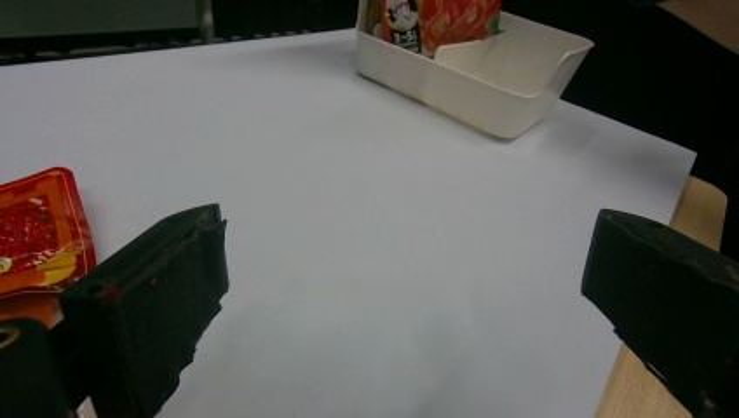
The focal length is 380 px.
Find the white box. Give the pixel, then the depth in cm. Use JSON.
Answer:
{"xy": [487, 86], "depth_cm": 35.8}

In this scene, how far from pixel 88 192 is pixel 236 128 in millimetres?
122

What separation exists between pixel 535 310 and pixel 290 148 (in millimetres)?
214

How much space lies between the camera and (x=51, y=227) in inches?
7.52

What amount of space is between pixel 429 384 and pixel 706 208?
39.8 centimetres

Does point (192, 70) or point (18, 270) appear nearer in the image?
point (18, 270)

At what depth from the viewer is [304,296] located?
7.88 inches

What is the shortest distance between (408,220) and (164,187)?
164 mm

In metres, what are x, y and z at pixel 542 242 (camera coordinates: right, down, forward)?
(0.124, 0.024, 0.270)

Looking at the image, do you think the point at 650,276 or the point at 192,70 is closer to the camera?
the point at 650,276

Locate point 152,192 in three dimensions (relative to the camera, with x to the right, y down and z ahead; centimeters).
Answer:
(-14.0, -1.1, 24.2)

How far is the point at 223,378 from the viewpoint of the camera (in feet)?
0.526

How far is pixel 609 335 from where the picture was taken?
0.705ft

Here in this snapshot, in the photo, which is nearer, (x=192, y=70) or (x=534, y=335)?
(x=534, y=335)

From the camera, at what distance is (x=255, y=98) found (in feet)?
1.213

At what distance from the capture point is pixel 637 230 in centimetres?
7.7

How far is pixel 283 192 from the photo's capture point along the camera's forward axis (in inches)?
10.38

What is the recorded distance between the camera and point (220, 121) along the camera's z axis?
1.068 feet
